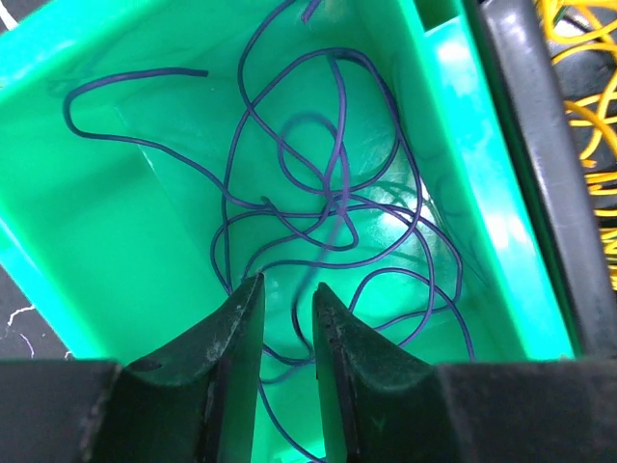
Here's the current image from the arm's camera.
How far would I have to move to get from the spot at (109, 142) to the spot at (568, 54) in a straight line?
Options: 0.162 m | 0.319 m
0.162 m
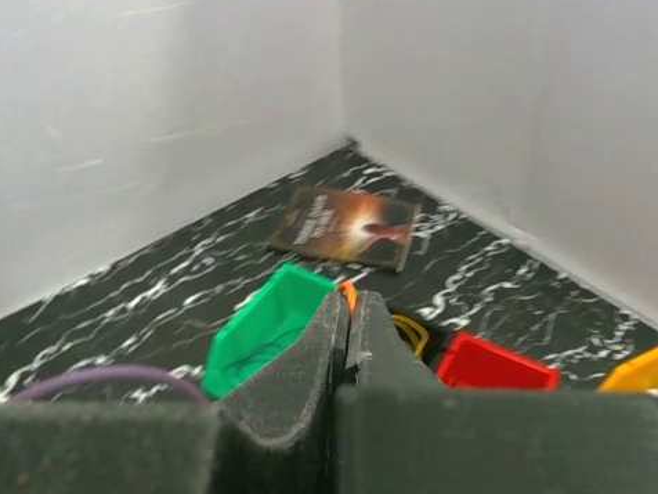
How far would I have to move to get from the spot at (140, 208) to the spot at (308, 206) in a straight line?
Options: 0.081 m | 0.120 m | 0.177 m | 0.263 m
0.263 m
